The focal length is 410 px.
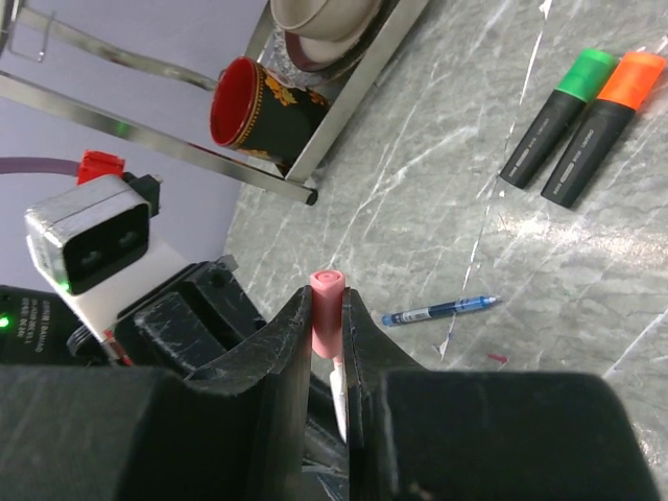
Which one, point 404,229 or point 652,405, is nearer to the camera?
point 652,405

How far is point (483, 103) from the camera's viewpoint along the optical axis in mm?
365

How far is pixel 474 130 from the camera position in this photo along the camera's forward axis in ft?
1.21

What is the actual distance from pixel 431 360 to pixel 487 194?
150mm

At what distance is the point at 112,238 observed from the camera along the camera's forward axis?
17.8 centimetres

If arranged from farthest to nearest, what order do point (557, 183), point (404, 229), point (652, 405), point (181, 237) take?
point (181, 237) > point (404, 229) > point (557, 183) > point (652, 405)

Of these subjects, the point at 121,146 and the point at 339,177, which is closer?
the point at 339,177

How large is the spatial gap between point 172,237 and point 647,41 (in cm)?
68.2

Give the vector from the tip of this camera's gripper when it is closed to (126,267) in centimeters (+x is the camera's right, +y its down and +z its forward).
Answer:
(-10.0, -0.9, 5.1)

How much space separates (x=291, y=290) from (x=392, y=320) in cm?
19.5

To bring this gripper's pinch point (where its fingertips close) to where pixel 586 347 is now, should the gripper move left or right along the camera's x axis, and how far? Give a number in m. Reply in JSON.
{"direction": "right", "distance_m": 0.165}

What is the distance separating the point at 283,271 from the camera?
0.57m

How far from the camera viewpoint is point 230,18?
693mm

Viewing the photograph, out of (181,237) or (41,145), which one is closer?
(41,145)

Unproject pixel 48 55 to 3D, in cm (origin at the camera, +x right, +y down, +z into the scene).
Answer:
(-41.0, -27.0, 56.8)

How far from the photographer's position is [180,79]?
61.6 cm

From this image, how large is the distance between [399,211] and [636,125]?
20.9 cm

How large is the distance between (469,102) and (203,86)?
1.458ft

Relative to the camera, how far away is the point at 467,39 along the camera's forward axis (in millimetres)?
394

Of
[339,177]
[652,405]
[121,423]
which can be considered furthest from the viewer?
[339,177]

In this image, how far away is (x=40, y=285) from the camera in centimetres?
61.5

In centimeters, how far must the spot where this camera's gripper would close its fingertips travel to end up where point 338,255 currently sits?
33.5

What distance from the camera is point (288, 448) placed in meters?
0.09

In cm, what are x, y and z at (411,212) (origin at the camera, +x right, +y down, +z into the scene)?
(6.9, -3.6, 40.8)

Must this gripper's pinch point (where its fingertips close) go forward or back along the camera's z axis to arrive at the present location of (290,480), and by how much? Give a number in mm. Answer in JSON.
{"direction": "back", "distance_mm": 58}

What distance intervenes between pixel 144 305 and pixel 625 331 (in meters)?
0.28

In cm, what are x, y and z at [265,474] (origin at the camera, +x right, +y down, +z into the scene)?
(-1.3, 3.8, 6.8)
